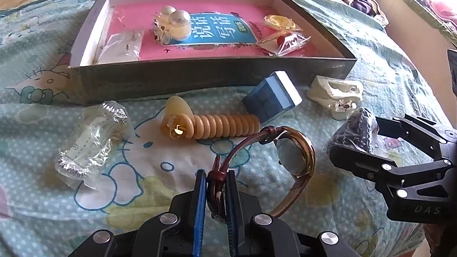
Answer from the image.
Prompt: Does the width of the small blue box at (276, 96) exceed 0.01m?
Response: Yep

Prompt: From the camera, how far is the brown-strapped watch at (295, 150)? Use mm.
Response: Roughly 129mm

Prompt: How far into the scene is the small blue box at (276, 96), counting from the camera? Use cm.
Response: Roughly 15.6cm

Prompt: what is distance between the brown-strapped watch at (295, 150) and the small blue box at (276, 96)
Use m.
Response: Roughly 0.046m

